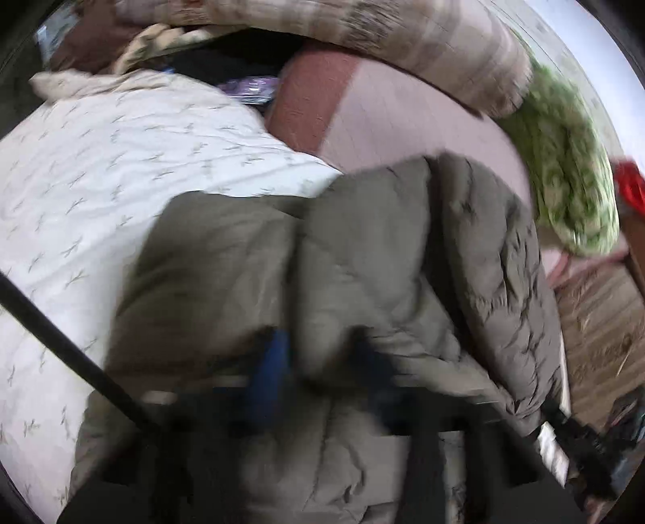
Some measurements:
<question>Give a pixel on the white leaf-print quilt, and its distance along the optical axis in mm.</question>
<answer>column 132, row 169, 196 mm</answer>
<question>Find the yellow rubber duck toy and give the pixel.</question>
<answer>I can't tell, because I don't see any yellow rubber duck toy.</answer>
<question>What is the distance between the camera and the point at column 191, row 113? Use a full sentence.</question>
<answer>The point at column 191, row 113 has a depth from the camera of 262 mm.</answer>
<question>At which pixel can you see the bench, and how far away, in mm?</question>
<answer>I don't see any bench in this image.</answer>
